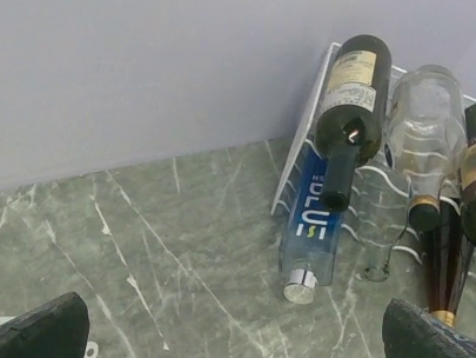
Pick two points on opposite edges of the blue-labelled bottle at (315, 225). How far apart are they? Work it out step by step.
Real size ≈ 5.9 cm
Edge pixels: (288, 220), (340, 230)
Size in the image = √((340 - 288)² + (230 - 220)²) = 53 px
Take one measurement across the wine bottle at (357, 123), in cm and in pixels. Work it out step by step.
Real size ≈ 6.9 cm
Edge pixels: (318, 118), (382, 127)
Size in the image = √((382 - 318)² + (127 - 118)²) = 65 px
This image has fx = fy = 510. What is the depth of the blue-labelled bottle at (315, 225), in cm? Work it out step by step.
Depth = focal length × real size / size in the image = 510 × 5.9 / 53 = 56.8 cm
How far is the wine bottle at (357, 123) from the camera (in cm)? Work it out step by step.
Depth = focal length × real size / size in the image = 510 × 6.9 / 65 = 54.1 cm
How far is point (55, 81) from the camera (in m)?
0.510
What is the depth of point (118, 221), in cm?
58.3
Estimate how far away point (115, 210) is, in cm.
59.2
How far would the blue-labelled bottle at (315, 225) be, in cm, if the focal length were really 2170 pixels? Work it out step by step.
Depth = focal length × real size / size in the image = 2170 × 5.9 / 53 = 241.6 cm
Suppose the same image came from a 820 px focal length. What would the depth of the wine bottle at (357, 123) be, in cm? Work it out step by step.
Depth = focal length × real size / size in the image = 820 × 6.9 / 65 = 87.0 cm
